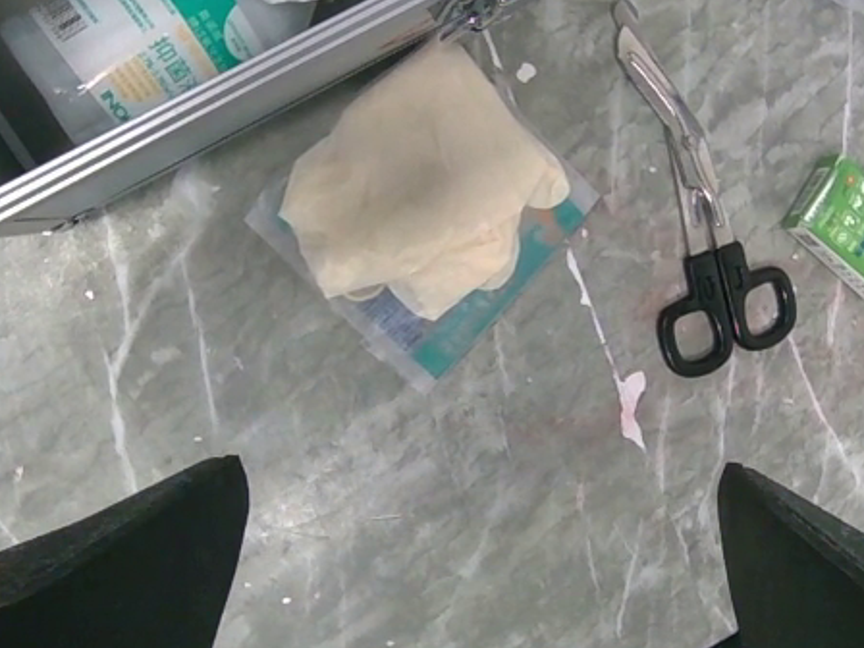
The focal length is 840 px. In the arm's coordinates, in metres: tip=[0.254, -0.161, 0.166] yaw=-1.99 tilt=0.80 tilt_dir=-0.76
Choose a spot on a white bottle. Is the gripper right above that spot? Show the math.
White bottle: at (149, 27)
Going straight down, the gripper lands at: (350, 372)
Offset right in the image ≈ -0.057 m
Offset up in the image ≈ 0.097 m
Image right, in the arm's axes = (cos(yaw), sin(yaw)) = (cos(-1.99), sin(-1.99)) = (-0.407, -0.913)
Image up, in the arm's axes = (-sin(yaw), cos(yaw)) = (0.913, -0.407)
Move = offset right * image right + offset up * image up = -0.057 * (-0.407, -0.913) + 0.097 * (0.913, -0.407) = (0.112, 0.013) m
Goal = tip + move = (0.254, -0.161) + (0.112, 0.013) = (0.366, -0.148) m
Distance to move = sqrt(0.112^2 + 0.013^2) = 0.113 m
Lined up (within 0.02 m)? 0.113 >= 0.02, so no
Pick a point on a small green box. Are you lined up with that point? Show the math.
Small green box: at (853, 224)
Going straight down, the gripper lands at: (350, 372)
Offset right in the image ≈ 0.195 m
Offset up in the image ≈ 0.056 m
Image right, in the arm's axes = (cos(yaw), sin(yaw)) = (cos(-1.99), sin(-1.99)) = (-0.407, -0.913)
Image up, in the arm's axes = (-sin(yaw), cos(yaw)) = (0.913, -0.407)
Move = offset right * image right + offset up * image up = 0.195 * (-0.407, -0.913) + 0.056 * (0.913, -0.407) = (-0.028, -0.201) m
Goal = tip + move = (0.254, -0.161) + (-0.028, -0.201) = (0.226, -0.362) m
Distance to move = sqrt((-0.028)^2 + (-0.201)^2) = 0.203 m
Lined up (within 0.02 m)? 0.203 >= 0.02, so no
